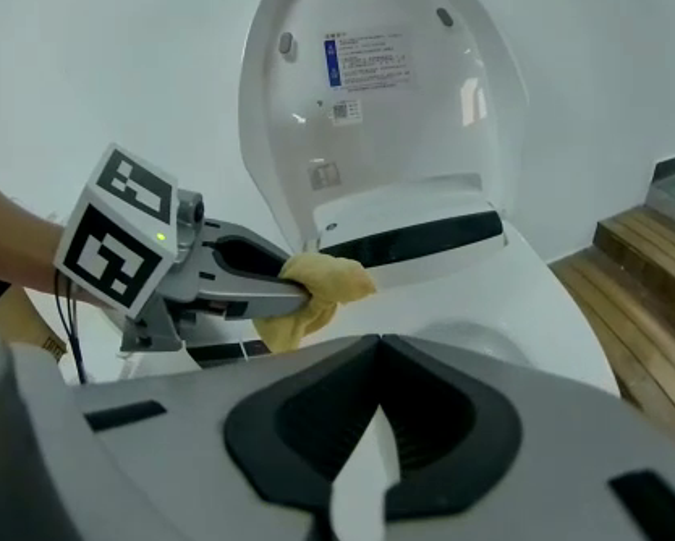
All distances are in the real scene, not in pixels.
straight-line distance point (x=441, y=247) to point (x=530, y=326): 16.6 centimetres
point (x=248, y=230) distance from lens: 23.9 centimetres
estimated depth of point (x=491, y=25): 19.6 centimetres
